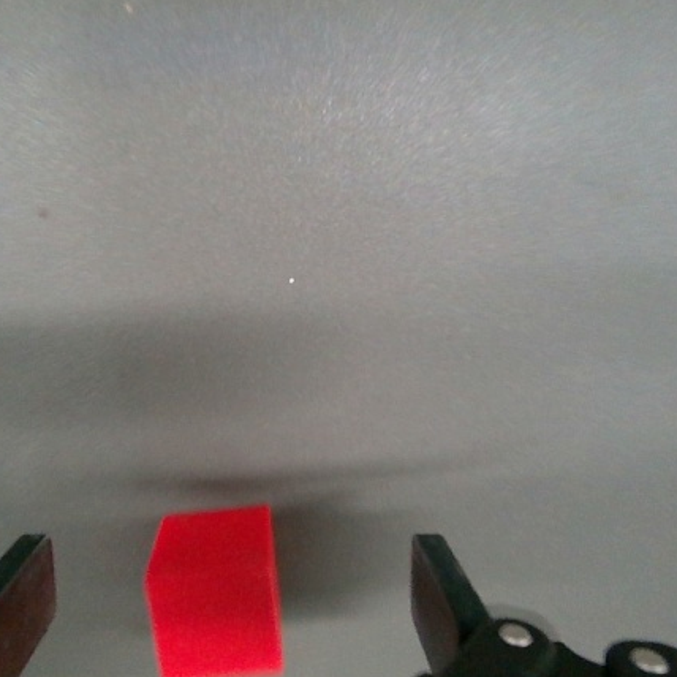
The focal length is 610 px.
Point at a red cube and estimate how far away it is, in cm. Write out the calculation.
Position in the image: (212, 593)
Edge pixels: (147, 603), (279, 590)
Span in pixels = √((279 − 147)² + (603 − 590)²) = 133 px
Physical span ≈ 3.6 cm
Distance from the camera = focal length × physical span / span in pixels = 610 × 3.6 / 133 = 16.5 cm
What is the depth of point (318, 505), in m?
0.204
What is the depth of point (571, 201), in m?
0.185
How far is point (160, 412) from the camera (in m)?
0.196
